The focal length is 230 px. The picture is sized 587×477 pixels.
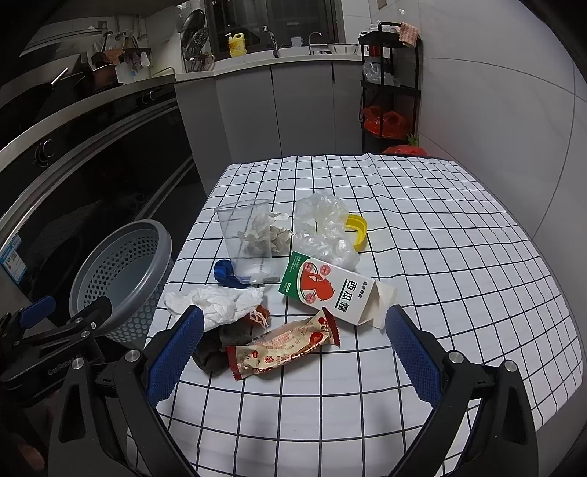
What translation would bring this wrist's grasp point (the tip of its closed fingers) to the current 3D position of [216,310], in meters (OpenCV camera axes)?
(-0.071, 0.017, 0.060)

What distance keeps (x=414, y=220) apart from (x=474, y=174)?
477 mm

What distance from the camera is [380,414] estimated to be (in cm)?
16.1

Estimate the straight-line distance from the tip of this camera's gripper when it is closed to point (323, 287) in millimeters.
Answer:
113

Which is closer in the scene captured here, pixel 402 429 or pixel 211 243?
pixel 402 429

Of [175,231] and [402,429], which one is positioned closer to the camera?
[402,429]

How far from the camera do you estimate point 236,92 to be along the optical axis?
1.10 m

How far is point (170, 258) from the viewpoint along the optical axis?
342 mm

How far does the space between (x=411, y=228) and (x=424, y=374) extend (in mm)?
321

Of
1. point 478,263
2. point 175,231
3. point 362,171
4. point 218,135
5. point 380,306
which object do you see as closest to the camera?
point 380,306

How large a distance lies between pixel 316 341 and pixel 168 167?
0.84m

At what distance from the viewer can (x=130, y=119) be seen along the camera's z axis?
0.48 metres

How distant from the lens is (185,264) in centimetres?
32.8

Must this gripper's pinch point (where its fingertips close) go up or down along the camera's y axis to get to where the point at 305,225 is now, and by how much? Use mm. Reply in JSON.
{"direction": "up", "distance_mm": 72}

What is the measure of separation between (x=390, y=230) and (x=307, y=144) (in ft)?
4.00

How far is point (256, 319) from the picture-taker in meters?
0.22

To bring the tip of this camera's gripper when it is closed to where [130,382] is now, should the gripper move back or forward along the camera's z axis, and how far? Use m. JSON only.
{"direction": "back", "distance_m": 0.080}

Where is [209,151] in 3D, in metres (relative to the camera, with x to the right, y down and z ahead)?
(-0.462, -0.538, 1.082)

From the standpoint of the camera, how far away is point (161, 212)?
70.9 centimetres

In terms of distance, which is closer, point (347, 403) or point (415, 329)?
point (415, 329)

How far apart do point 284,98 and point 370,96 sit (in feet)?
1.71

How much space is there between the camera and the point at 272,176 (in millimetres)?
503

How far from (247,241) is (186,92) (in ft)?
3.23

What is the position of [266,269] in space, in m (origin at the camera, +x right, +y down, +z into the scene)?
(-0.036, 0.024, 0.290)

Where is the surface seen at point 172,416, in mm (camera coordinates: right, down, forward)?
(-132, 179, 167)

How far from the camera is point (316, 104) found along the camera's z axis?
115.1 cm

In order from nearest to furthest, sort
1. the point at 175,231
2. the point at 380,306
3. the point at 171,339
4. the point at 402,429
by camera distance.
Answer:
the point at 171,339 < the point at 402,429 < the point at 380,306 < the point at 175,231
